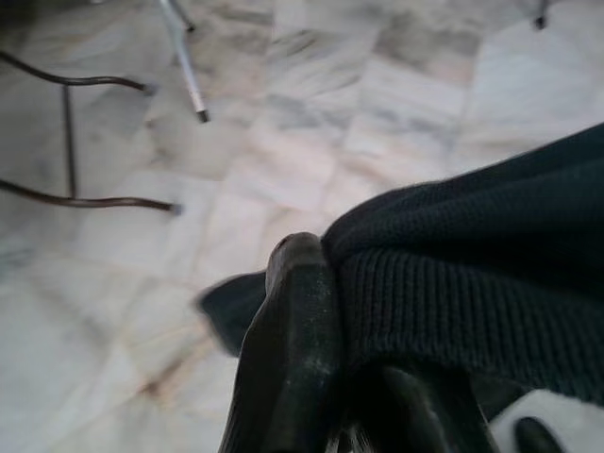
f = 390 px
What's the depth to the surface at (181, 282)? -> approximately 32.8 in
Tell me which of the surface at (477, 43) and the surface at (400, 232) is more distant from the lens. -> the surface at (477, 43)
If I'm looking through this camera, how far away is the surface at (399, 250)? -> approximately 2.5 in
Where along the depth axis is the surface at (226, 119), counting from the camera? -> approximately 40.0 in
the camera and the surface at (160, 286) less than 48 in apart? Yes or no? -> yes
